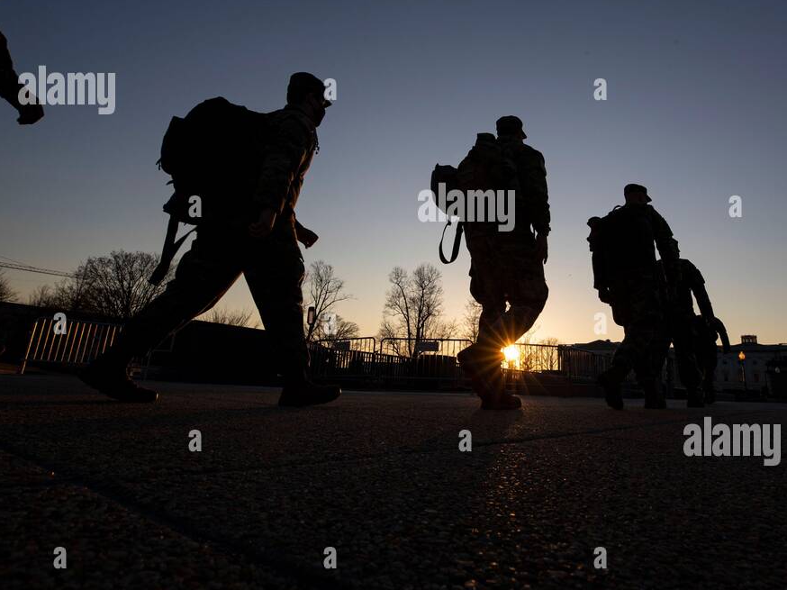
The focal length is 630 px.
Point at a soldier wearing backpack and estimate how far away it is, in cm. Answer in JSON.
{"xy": [232, 235], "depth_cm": 321.1}
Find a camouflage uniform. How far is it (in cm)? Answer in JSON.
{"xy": [243, 254], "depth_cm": 321.8}
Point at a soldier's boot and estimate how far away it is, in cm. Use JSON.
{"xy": [115, 379], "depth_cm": 296.0}
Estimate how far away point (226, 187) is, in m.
3.278
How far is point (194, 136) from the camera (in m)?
3.299
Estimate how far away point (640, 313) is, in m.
4.678
